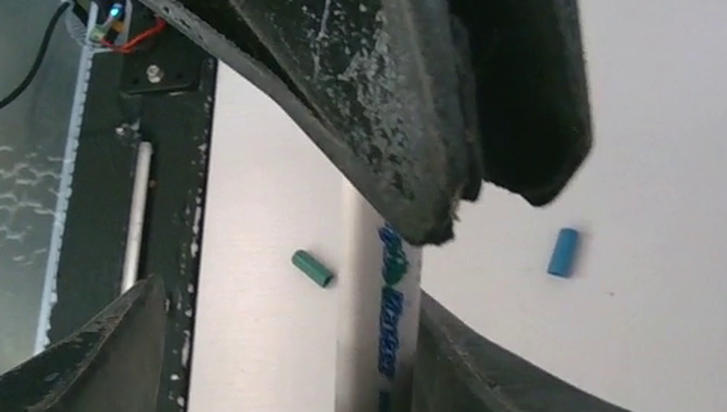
Estimate the true distance between the surface at <278, 113> and the surface at <432, 325>. Give it in cm. 40
what depth is the surface at <432, 325> at
Give it in cm. 12
Estimate the real-world distance between the surface at <26, 163> and the surface at <261, 293>. Give it in cm. 25
Need depth of the surface at <278, 113> from the camera. Give it in cm. 50
For the surface at <26, 163> and the surface at <525, 61>, whose distance to the camera is larger? surface at <26, 163>
Report the point-to-point distance between the surface at <282, 242> and the surface at <525, 61>. Give it in cm. 40
Which is at less depth: the surface at <138, 347> or the surface at <282, 242>? surface at <138, 347>
